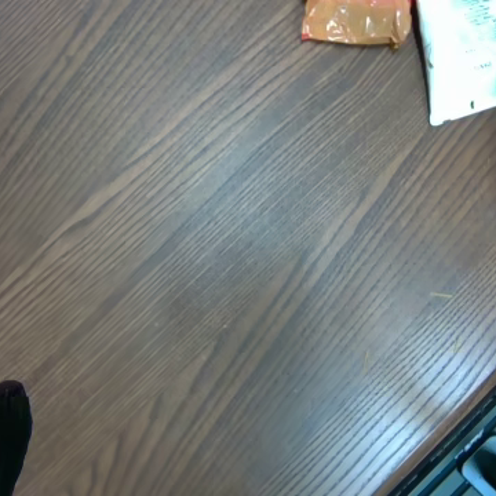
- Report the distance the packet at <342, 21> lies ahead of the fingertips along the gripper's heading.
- ~349 mm
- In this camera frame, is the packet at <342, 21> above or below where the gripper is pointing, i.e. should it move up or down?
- up
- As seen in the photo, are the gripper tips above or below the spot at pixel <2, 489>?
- above
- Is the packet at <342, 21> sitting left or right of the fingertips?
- right
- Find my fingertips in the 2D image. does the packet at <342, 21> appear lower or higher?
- higher
